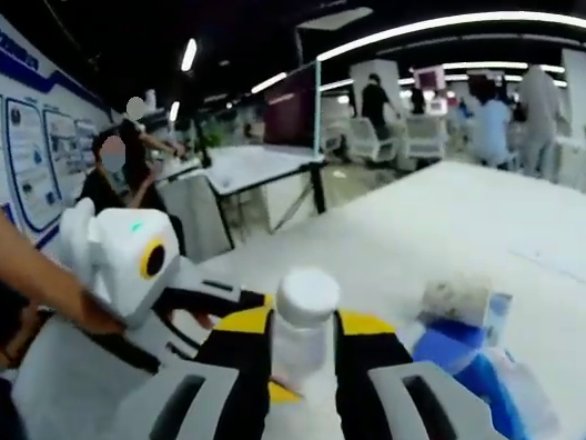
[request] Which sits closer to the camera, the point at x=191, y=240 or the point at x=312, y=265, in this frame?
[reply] the point at x=312, y=265
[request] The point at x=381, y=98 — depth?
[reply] about 107.8 inches
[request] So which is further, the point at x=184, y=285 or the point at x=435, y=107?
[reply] the point at x=435, y=107
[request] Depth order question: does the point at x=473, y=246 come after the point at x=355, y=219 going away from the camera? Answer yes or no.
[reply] no
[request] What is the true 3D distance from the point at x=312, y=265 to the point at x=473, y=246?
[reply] about 12.4 inches
